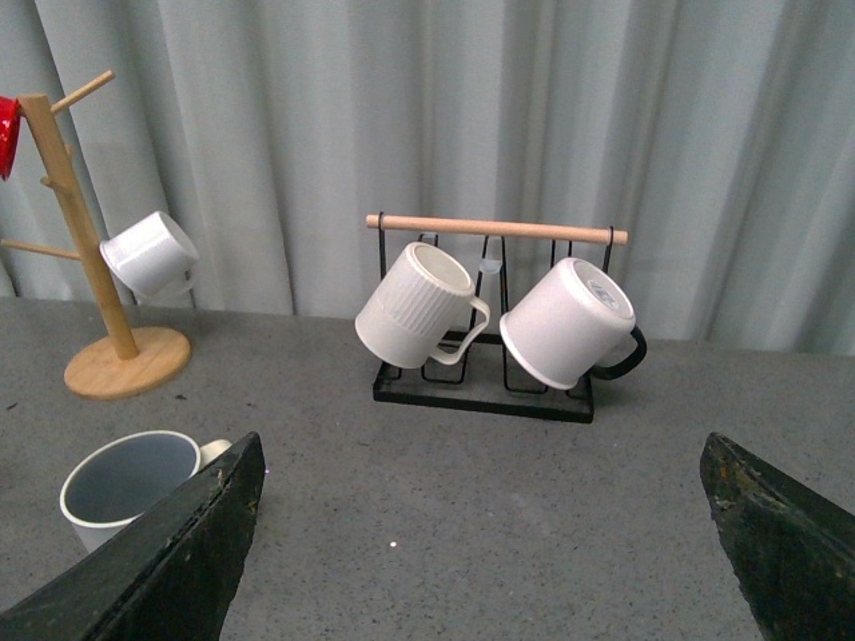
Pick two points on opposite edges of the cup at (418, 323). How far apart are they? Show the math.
Physical size ≈ 11.5 cm
Endpoints: (390, 362), (461, 265)
Size in the image = √((461 − 390)² + (362 − 265)²) = 120 px
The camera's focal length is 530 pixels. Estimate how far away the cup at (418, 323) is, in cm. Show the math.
Distance = focal length × physical size / size in the image = 530 × 11.5 / 120 = 50.8 cm
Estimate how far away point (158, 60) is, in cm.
57.8
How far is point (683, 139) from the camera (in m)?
0.577
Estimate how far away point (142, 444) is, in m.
0.370
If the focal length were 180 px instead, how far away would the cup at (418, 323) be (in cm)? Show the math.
Distance = focal length × physical size / size in the image = 180 × 11.5 / 120 = 17.2 cm
